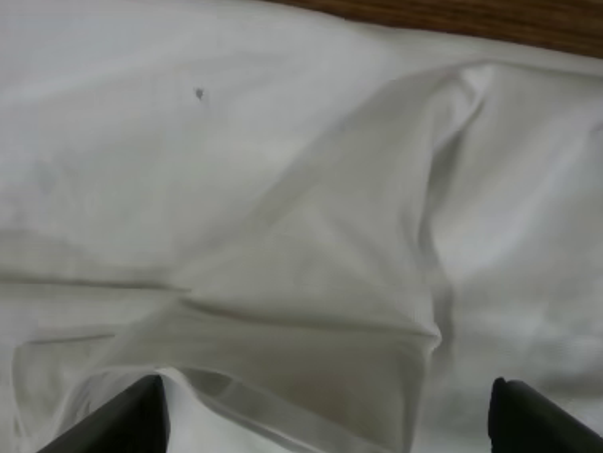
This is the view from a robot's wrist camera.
Please give the horizontal and the vertical move that line up the jaws with the white fabric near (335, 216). Report lengths in m. Return JSON. Use signs: + is right and down.
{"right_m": -0.001, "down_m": -0.015}
Give the along-axis distance from the fingertip plane to the white fabric. Report lengths in m. Return JSON.
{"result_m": 0.048}
